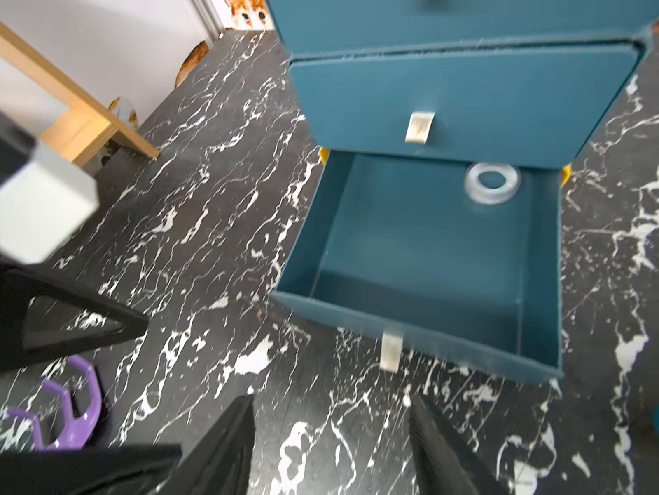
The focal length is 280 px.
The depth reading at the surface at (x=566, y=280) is 8.6 inches.
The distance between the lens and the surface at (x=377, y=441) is 8.1 inches.
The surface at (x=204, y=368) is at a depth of 10.6 inches.
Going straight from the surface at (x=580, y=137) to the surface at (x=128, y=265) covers 18.3 inches.
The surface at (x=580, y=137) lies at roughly 6.2 inches from the camera.
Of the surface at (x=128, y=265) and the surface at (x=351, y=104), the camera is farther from the surface at (x=128, y=265).
